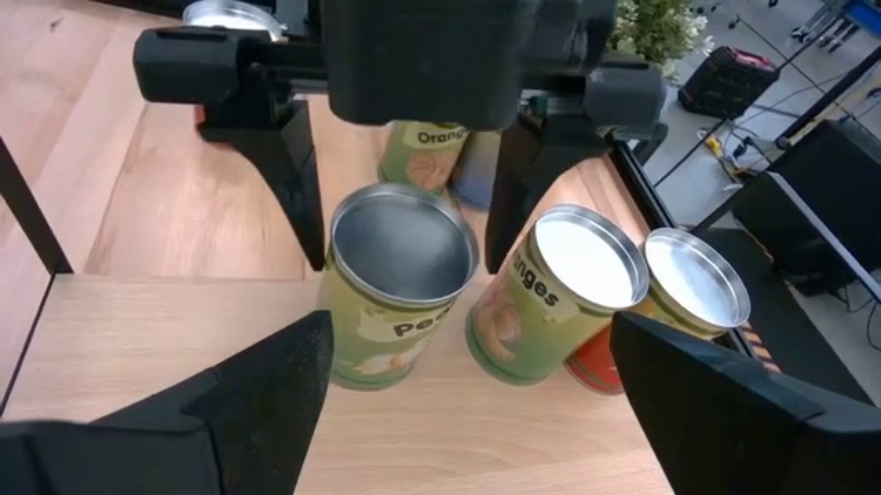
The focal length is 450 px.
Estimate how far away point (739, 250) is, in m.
1.979
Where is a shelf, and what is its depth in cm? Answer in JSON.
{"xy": [164, 297], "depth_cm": 25.4}
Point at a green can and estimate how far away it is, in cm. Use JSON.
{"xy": [397, 288], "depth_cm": 18.6}
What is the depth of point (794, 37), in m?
3.808
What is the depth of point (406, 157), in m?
0.389
